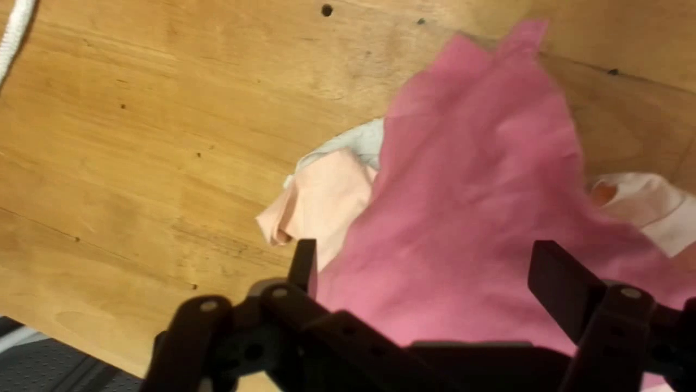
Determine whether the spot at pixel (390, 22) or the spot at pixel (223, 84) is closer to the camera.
The spot at pixel (390, 22), by the look of it.
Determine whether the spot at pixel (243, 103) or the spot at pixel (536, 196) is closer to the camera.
The spot at pixel (536, 196), by the look of it.
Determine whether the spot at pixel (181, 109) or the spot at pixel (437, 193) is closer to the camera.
The spot at pixel (437, 193), by the look of it.
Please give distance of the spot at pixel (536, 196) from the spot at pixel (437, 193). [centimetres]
About 5.1 centimetres apart.
